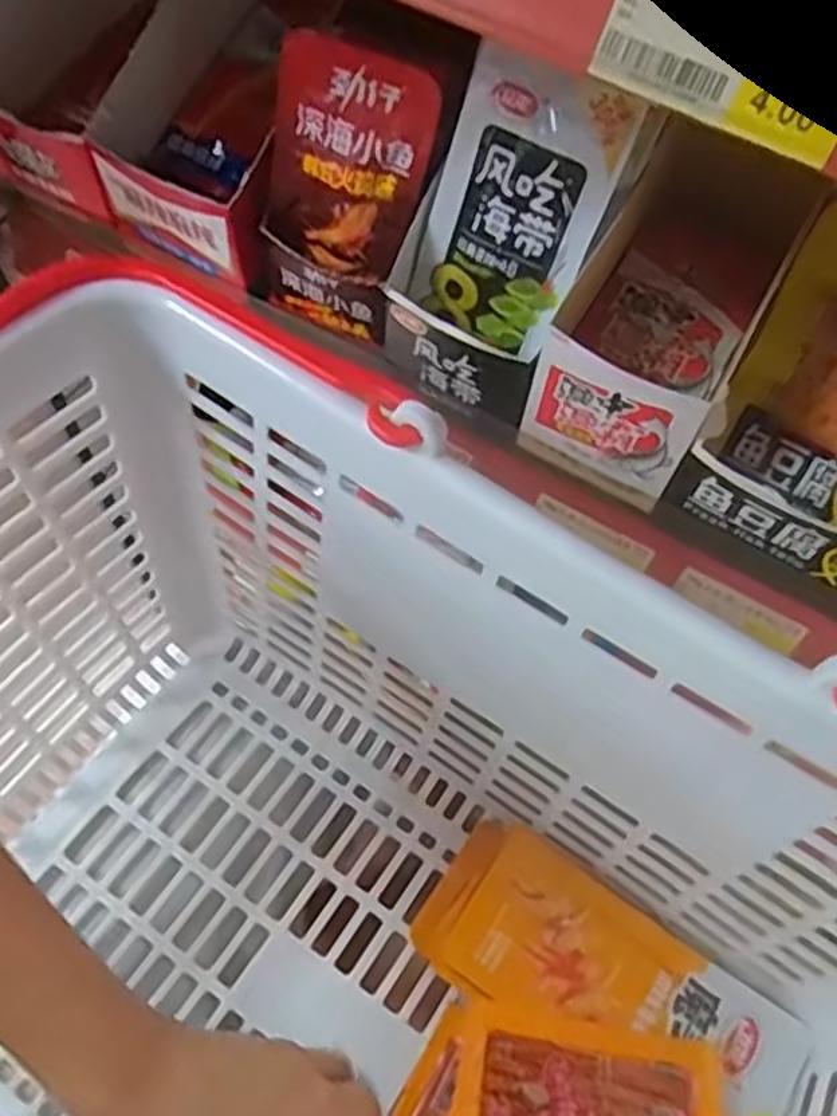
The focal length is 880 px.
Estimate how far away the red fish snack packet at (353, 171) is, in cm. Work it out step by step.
Opposite edges: (373, 48), (319, 268)
True size ≈ 9.8 cm
Apparent size = √((373 - 319)² + (268 - 48)²) = 227 px
Distance = focal length × true size / apparent size = 880 × 9.8 / 227 = 38.0 cm
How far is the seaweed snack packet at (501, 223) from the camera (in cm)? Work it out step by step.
Opposite edges: (565, 72), (458, 340)
True size ≈ 11.8 cm
Apparent size = √((565 - 458)² + (340 - 72)²) = 289 px
Distance = focal length × true size / apparent size = 880 × 11.8 / 289 = 35.9 cm
